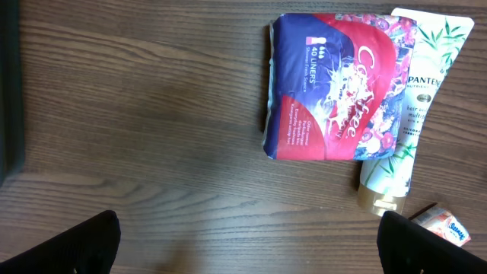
is the pale snack packet at x=437, y=219 more right than the gripper fingers
(Y/N) Y.
By how much should the gripper move forward to bring its tips level with the pale snack packet at x=437, y=219? No need to be exact. 156 millimeters.
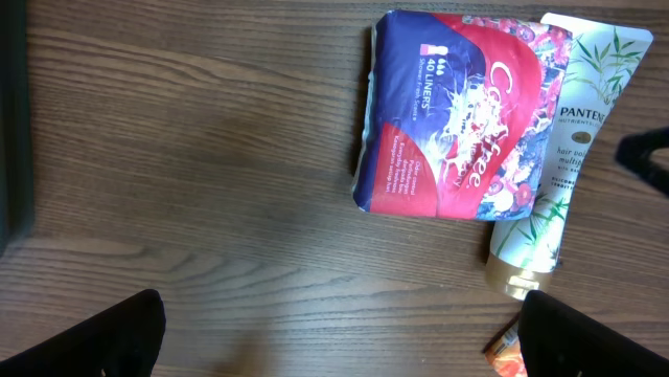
is the packet at x=467, y=73 more right than the gripper fingers
(Y/N) Y.
By how much should the gripper move forward to bring its tips level with the packet at x=467, y=73? No need to be exact. 148 millimeters.
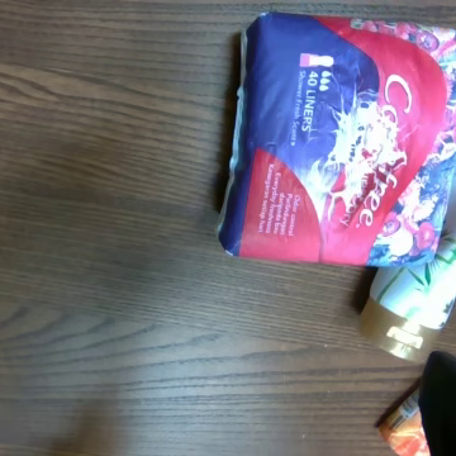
is the packet at x=357, y=89 more right than the gripper fingers
(Y/N) Y.
By how much should the gripper move forward to bring its tips level with the packet at x=357, y=89? No need to be exact. 148 millimeters.
